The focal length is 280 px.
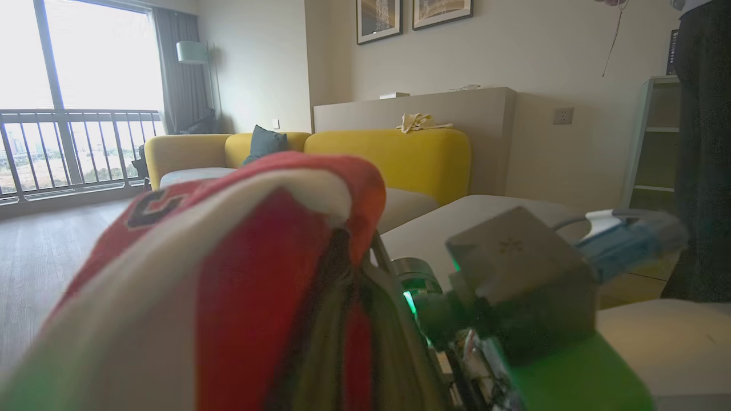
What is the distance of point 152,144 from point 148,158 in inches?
5.40

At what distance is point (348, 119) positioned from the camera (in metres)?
2.035

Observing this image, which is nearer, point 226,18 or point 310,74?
point 310,74

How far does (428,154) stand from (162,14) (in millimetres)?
3191

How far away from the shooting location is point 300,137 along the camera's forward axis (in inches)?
79.69

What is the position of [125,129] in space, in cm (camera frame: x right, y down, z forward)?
(-239.5, -68.2, 276.3)

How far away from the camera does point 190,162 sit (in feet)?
7.954

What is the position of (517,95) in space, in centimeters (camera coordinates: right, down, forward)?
(87.8, -57.9, 158.9)

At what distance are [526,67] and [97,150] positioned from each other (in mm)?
3649

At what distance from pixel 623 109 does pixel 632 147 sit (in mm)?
261

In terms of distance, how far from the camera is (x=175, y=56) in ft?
9.480

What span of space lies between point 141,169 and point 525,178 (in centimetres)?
317.4

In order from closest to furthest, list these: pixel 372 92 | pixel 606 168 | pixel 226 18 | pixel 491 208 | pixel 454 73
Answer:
pixel 491 208
pixel 606 168
pixel 454 73
pixel 372 92
pixel 226 18

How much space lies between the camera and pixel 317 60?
2.264 metres

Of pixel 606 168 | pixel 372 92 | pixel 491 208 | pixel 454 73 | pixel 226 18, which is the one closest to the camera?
pixel 491 208

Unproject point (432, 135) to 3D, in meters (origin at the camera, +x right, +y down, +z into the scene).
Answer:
(0.338, -0.306, 1.391)

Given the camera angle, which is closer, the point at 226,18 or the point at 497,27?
the point at 497,27

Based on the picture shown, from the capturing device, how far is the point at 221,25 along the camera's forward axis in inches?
109.08

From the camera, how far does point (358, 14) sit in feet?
6.998

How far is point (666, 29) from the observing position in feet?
3.805

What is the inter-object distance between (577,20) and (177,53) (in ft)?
10.896

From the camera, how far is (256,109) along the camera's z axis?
8.873ft
